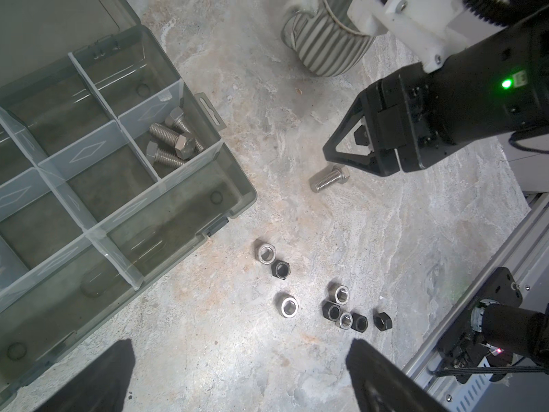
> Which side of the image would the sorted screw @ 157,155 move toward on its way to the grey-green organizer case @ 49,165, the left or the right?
left
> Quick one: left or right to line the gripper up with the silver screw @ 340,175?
right
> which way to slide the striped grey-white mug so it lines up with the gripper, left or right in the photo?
left
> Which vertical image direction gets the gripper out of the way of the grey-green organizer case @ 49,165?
down
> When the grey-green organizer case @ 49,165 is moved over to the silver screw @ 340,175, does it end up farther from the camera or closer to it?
farther
